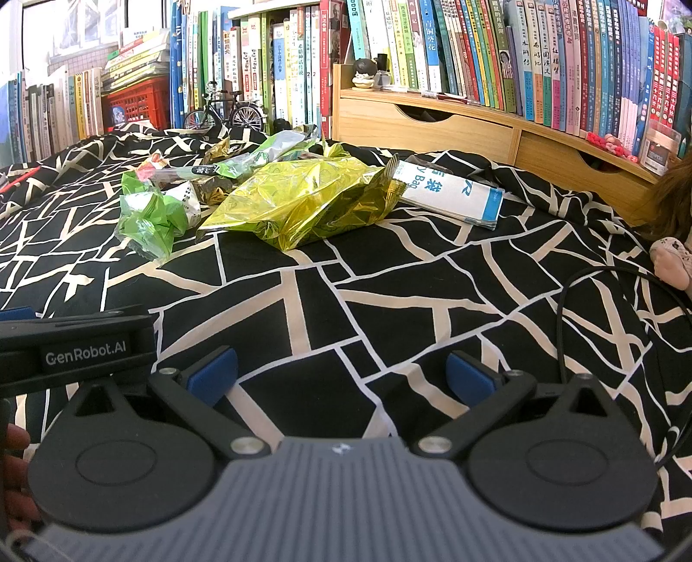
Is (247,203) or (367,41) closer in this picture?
(247,203)

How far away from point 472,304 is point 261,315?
123 millimetres

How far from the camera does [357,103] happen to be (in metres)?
0.395

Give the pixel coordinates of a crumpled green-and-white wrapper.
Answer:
(155, 216)

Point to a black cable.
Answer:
(559,323)

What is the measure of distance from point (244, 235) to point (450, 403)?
0.181 metres

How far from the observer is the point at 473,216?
27.5cm

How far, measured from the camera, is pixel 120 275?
0.196m

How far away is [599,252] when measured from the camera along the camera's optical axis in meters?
0.244

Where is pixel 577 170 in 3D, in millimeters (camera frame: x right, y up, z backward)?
(297, 131, -313)

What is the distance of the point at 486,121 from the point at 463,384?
1.155 feet

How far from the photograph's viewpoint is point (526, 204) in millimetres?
314

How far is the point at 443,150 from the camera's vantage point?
378mm

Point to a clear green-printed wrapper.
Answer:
(268,151)

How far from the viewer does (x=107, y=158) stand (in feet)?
1.513

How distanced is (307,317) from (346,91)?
35.7 cm

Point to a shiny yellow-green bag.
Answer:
(303, 204)

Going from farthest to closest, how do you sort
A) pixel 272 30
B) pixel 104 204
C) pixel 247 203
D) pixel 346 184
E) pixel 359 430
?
1. pixel 272 30
2. pixel 104 204
3. pixel 247 203
4. pixel 346 184
5. pixel 359 430

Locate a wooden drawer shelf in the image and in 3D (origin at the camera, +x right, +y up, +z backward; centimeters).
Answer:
[433,121], at (11.6, 19.7, -37.2)

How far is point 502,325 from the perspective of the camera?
0.169 metres

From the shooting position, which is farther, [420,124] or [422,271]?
[420,124]

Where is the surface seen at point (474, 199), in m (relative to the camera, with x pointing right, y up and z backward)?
(0.130, 0.073, -0.295)
